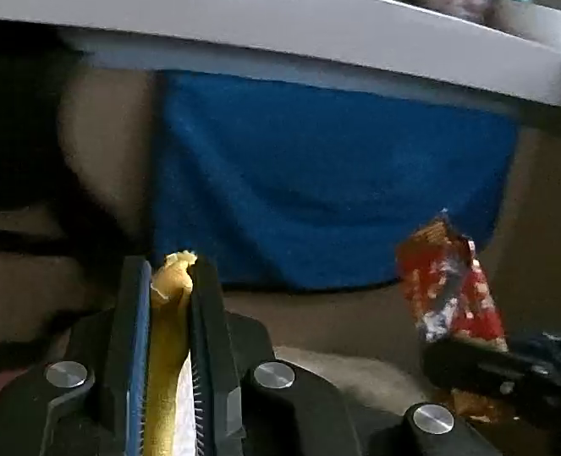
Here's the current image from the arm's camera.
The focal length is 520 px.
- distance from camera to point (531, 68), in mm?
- about 439 mm
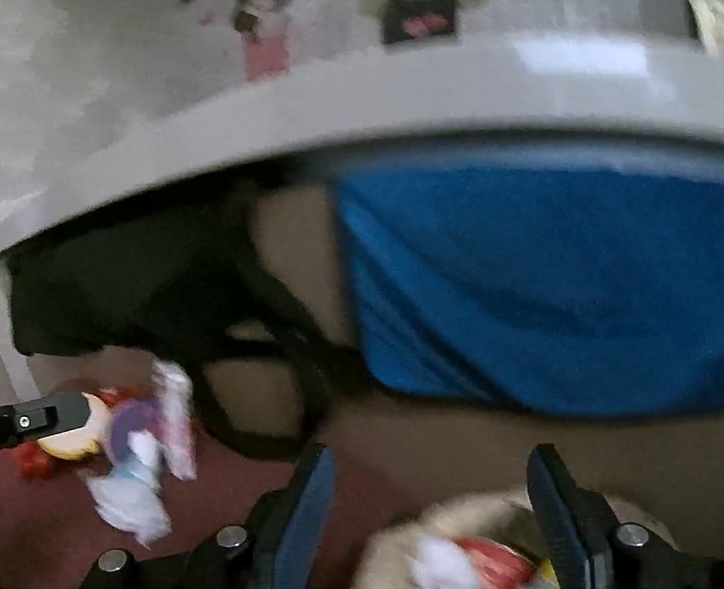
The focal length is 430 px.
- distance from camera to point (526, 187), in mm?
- about 236 mm
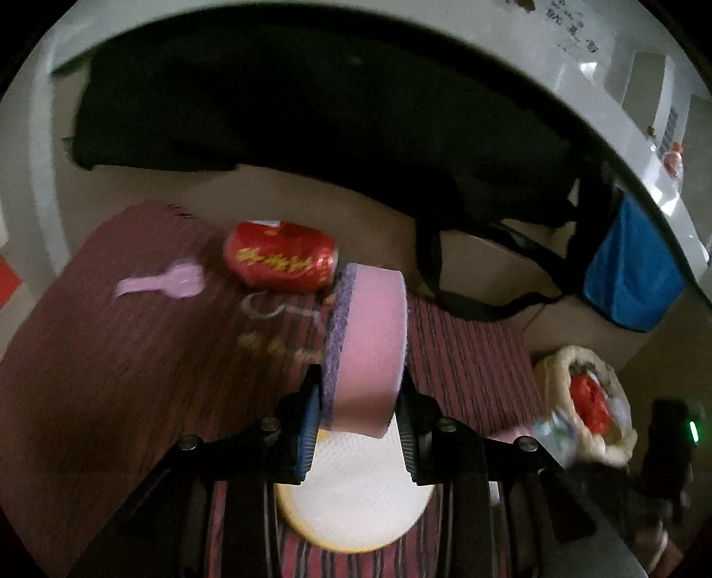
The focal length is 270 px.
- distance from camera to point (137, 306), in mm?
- about 195 mm
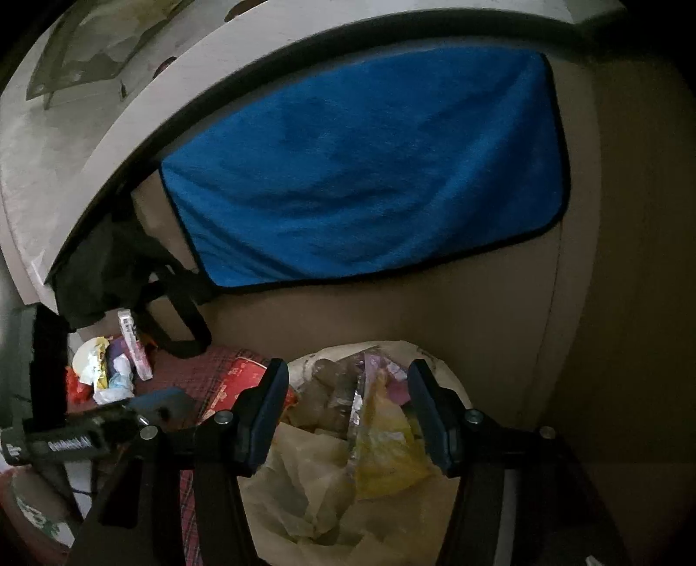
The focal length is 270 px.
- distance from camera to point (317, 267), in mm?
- about 230 mm
